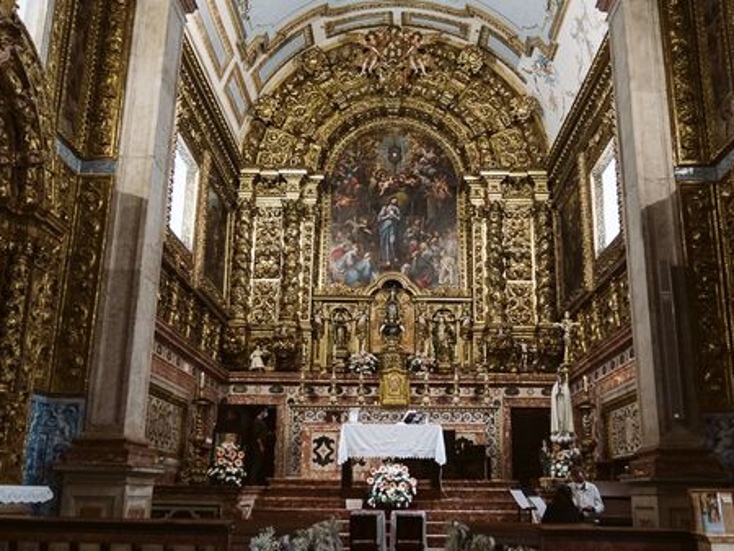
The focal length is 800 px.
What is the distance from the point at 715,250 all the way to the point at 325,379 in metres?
10.1

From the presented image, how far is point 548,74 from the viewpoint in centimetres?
1766

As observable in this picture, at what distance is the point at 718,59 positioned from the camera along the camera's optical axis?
9162 mm

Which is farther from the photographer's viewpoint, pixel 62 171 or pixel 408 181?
pixel 408 181

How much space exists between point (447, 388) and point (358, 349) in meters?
2.30

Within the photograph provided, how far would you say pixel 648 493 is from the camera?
330 inches

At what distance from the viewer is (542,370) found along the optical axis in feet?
58.1

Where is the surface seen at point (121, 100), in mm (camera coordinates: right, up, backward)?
(-3017, 2158, -9853)

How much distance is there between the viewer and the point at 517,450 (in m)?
17.1

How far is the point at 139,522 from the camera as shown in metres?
5.00

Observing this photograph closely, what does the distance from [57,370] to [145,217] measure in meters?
1.97

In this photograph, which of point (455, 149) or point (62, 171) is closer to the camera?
point (62, 171)

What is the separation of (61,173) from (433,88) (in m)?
12.7

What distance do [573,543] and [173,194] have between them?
11670 millimetres

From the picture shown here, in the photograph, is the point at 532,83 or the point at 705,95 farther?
the point at 532,83

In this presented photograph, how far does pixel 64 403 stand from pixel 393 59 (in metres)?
13.5

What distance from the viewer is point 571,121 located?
16476 mm

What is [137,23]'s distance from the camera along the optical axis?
1020 cm

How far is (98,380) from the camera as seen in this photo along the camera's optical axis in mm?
8849

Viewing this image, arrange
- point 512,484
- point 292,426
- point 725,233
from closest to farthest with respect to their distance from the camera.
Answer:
point 725,233, point 512,484, point 292,426

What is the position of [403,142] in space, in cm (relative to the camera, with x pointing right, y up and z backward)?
(93, 335, -2004)

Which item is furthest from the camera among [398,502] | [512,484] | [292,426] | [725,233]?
[292,426]

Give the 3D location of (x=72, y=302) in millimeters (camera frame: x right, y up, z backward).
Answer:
(-3305, -301, -9053)
